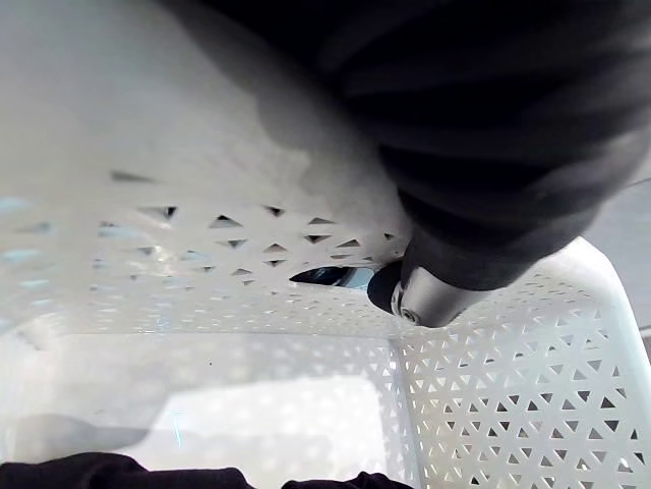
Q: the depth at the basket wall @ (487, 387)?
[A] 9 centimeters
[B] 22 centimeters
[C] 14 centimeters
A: [B]
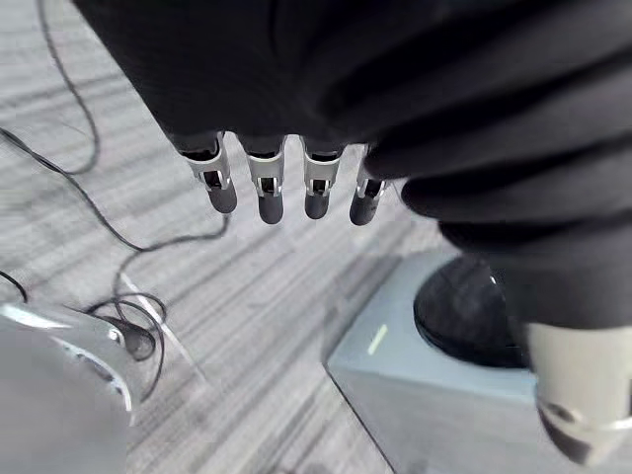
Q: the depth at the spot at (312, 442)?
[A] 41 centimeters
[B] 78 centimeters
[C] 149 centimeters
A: [B]
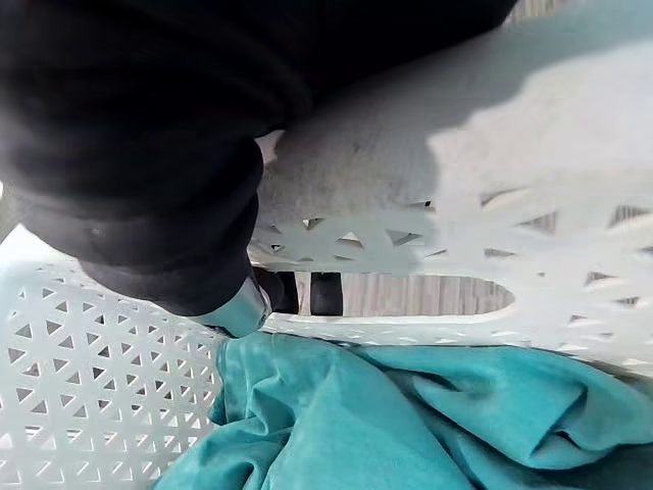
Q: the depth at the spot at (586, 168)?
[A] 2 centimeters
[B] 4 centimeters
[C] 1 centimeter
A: [B]
